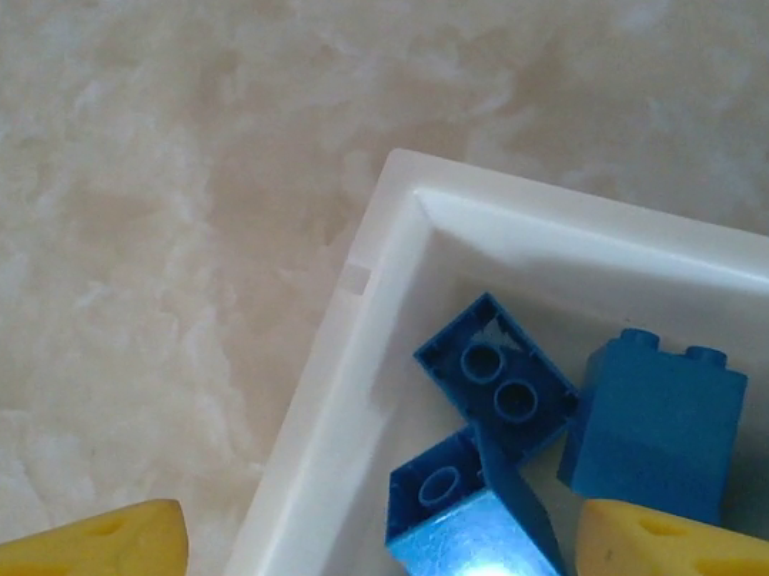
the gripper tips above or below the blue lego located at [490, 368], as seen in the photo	below
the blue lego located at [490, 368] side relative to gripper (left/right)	right
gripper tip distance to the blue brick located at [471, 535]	5 cm
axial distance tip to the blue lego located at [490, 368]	8 cm
